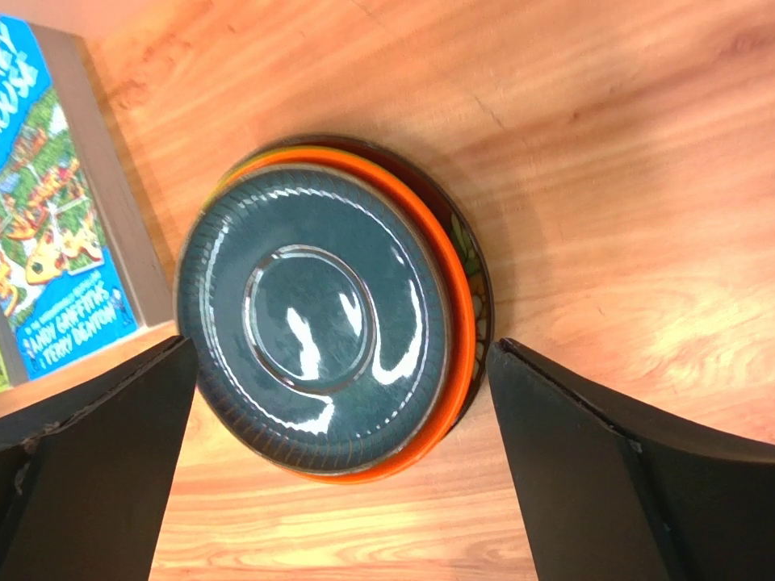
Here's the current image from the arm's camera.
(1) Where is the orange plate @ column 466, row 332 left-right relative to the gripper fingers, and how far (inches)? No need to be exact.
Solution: right: 2 inches
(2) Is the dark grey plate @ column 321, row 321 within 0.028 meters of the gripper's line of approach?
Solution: no
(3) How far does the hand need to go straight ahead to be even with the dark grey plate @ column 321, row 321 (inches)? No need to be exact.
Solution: 2 inches
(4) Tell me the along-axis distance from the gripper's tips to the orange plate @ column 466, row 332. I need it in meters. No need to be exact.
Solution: 0.03 meters
